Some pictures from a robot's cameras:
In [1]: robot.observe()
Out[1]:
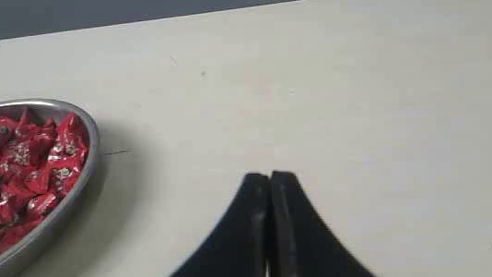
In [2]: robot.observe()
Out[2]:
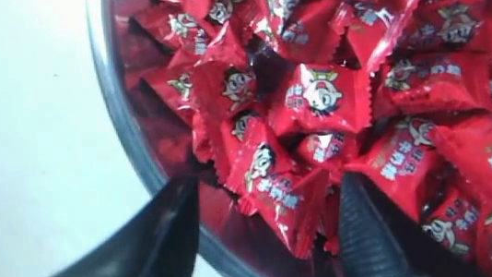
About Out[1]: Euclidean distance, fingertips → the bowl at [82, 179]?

270 mm

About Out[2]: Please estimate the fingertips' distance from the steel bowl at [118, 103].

78 mm

